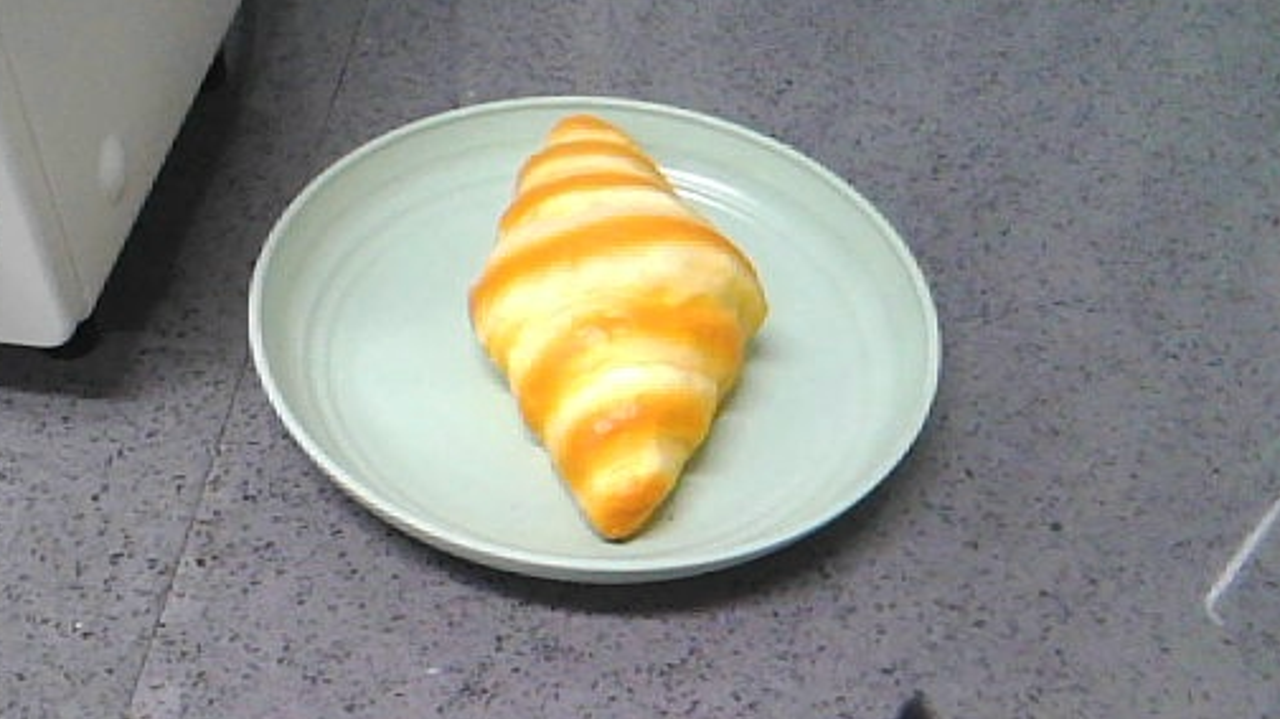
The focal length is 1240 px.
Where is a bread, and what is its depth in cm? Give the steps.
Position in the image: (618, 311)
Edge pixels: (519, 404), (706, 221)
Size in the image = sqrt((706 - 519)^2 + (404 - 221)^2) = 262 px
Real size ≈ 7.1 cm
Depth = focal length * real size / size in the image = 1240 * 7.1 / 262 = 33.6 cm
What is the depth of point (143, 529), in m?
0.334
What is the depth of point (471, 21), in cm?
49.9
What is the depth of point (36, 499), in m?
0.341
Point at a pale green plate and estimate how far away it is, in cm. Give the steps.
Position in the image: (379, 382)
Edge pixels: (252, 339), (938, 339)
Size in the image = 938 - 252 = 686 px
Real size ≈ 18.9 cm
Depth = focal length * real size / size in the image = 1240 * 18.9 / 686 = 34.2 cm
